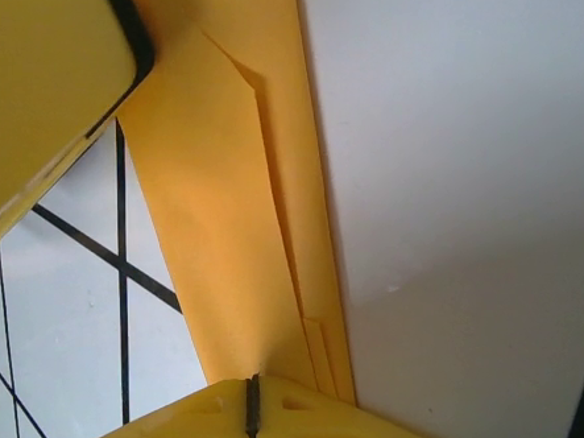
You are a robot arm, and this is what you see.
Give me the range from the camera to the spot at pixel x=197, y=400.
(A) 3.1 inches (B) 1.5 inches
A
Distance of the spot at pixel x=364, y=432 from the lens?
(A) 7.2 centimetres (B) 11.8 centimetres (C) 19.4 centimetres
A
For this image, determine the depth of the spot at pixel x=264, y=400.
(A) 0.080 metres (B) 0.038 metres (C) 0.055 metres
A
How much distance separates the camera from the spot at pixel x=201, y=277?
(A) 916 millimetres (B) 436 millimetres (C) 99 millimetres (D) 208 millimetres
C
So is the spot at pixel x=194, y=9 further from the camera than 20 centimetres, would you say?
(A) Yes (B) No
B
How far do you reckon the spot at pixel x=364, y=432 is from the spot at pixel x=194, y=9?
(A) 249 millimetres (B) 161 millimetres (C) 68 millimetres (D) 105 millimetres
C
